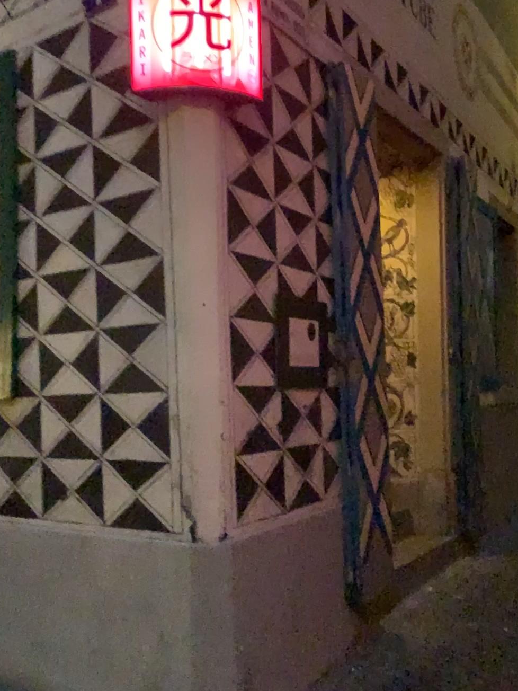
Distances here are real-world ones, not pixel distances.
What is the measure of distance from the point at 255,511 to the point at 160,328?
2.73 ft

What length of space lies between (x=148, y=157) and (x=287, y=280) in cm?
80

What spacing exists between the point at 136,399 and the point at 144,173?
0.92 m

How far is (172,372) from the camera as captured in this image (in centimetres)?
322

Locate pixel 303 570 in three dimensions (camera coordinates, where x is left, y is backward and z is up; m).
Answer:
(-0.19, -3.67, -0.97)

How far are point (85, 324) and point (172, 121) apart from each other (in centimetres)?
94

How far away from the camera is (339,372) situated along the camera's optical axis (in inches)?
161

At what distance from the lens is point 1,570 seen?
3.91 m

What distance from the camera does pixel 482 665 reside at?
3757 millimetres

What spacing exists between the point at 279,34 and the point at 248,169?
73 cm

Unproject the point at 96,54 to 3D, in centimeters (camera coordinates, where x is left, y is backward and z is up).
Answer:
(69, -354, 124)

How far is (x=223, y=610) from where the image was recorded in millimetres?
3126

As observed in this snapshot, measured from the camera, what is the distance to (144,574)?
3.29 metres

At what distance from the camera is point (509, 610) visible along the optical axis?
4.46 m

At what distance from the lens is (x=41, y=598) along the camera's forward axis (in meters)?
3.70

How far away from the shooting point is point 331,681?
3.64m

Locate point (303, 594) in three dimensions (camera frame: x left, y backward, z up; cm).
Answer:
(-19, -365, -107)

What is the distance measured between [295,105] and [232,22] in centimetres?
64
